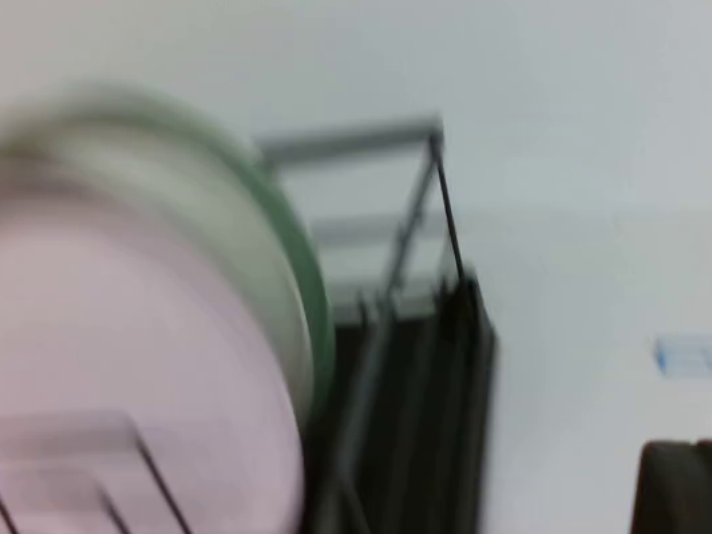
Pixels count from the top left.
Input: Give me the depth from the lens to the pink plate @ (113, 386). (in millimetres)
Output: 343 millimetres
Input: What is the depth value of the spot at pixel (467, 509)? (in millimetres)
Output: 364 millimetres
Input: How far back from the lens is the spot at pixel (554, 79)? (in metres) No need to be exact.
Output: 0.56 metres
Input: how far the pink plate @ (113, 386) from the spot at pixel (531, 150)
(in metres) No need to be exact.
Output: 0.37 metres
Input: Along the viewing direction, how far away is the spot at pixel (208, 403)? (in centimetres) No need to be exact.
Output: 34 centimetres
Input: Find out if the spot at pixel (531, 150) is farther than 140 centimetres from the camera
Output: no
